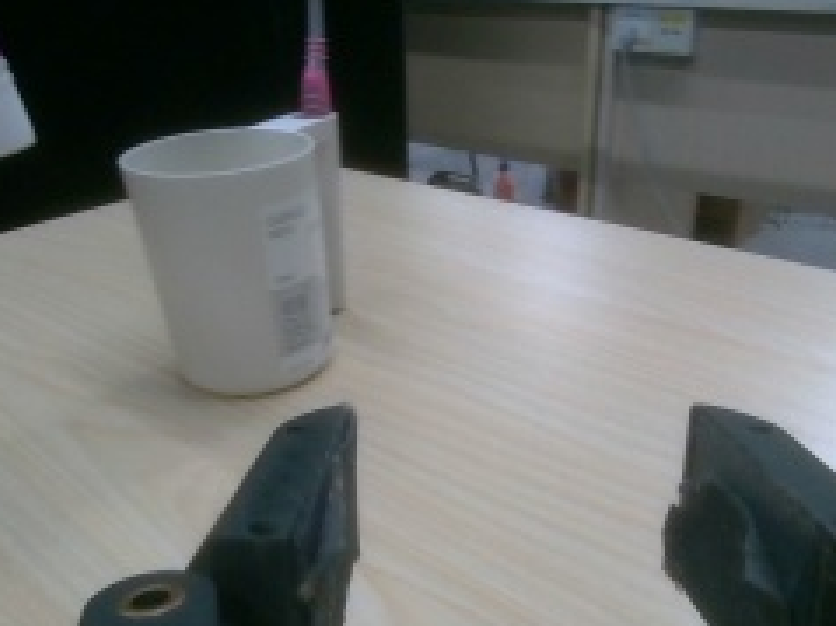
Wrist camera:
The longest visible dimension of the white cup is 4.6 inches.
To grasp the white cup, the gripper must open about 2.7 inches.
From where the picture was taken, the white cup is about 10.8 inches away.
